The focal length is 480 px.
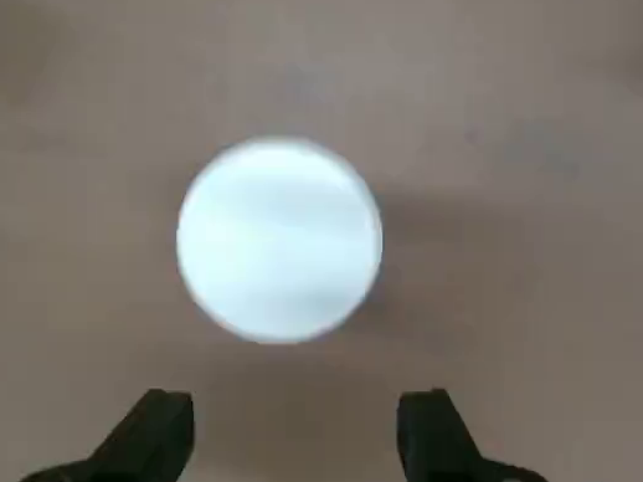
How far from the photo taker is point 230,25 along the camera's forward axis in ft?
1.293

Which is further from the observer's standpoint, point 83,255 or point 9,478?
point 9,478

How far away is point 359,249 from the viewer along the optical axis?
0.408 metres

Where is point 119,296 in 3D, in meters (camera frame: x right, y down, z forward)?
(-0.191, 0.052, 0.455)

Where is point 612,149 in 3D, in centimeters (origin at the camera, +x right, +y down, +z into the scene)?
(24.4, -7.7, 39.8)

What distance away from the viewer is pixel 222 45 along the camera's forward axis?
15.67 inches

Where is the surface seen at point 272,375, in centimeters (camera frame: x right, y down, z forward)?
(-4.7, 13.1, 46.4)

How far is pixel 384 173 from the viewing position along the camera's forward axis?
1.357 ft

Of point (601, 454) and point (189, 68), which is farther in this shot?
point (601, 454)

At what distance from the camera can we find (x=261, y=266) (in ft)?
1.360

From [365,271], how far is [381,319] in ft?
0.196

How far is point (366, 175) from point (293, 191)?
0.216 ft

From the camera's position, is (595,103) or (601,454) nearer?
(595,103)

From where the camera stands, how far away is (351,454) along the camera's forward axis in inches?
18.89

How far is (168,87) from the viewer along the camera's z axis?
16.08 inches

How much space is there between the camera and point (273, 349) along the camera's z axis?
0.458 metres

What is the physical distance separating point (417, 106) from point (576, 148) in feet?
0.455

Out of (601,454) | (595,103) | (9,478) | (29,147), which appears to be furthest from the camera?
(9,478)

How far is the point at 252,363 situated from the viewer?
0.463 meters

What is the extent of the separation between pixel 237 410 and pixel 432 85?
1.162ft

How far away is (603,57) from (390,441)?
0.393m

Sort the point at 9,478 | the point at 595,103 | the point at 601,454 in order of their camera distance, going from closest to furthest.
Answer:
1. the point at 595,103
2. the point at 601,454
3. the point at 9,478

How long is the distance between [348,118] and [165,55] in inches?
6.34
